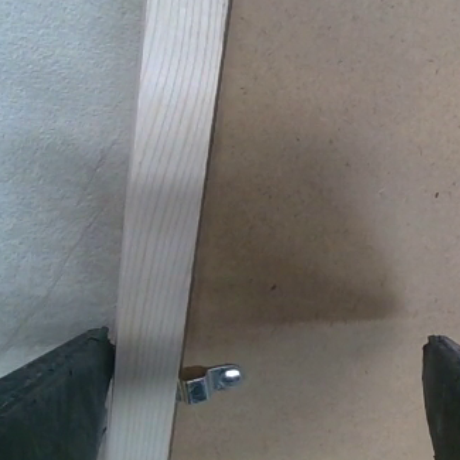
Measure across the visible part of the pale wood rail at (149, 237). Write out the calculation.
Actual size ≈ 1.7 cm
Endpoints: (123, 234), (196, 243)
Apparent size = √((196 − 123)² + (243 − 234)²) = 74 px
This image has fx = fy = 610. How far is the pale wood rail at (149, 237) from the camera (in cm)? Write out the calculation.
Distance = focal length × actual size ÷ apparent size = 610 × 1.7 ÷ 74 = 14.0 cm
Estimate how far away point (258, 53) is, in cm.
13.6
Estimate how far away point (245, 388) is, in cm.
17.0
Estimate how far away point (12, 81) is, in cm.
12.5
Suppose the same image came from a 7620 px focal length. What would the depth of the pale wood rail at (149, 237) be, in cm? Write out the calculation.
Distance = focal length × actual size ÷ apparent size = 7620 × 1.7 ÷ 74 = 175.1 cm
